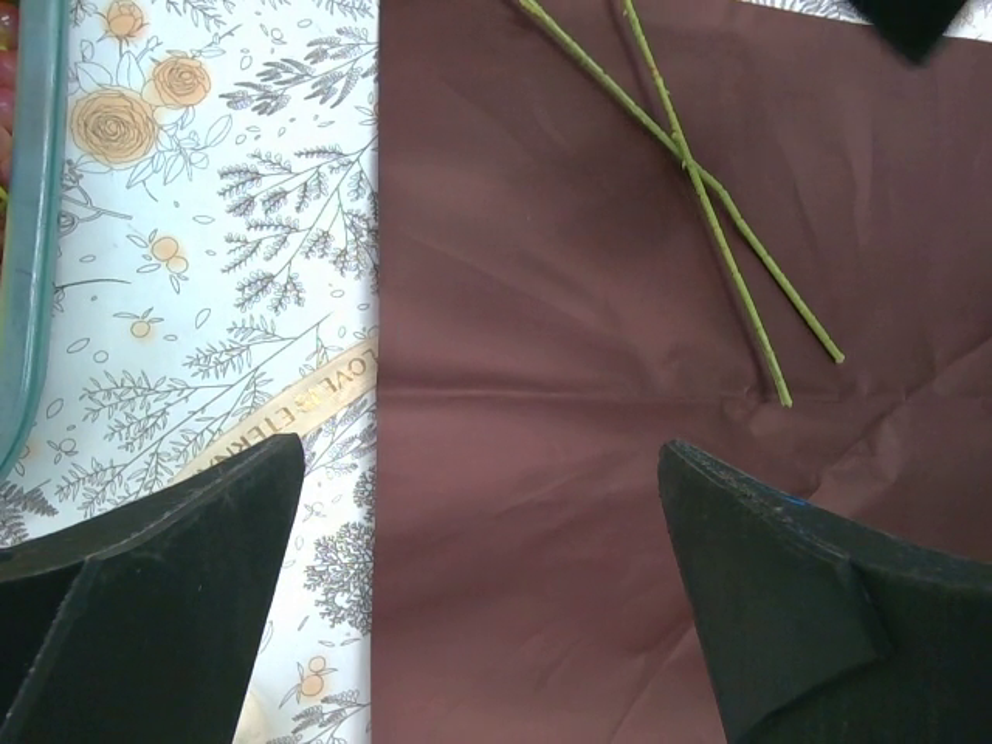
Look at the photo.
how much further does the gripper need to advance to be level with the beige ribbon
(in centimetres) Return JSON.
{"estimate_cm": 12.6}

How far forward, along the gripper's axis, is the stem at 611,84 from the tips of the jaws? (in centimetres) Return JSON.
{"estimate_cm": 29.3}

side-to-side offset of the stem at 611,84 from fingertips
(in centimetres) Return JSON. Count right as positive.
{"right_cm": 7.7}

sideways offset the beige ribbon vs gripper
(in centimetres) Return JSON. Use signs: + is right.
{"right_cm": -7.3}

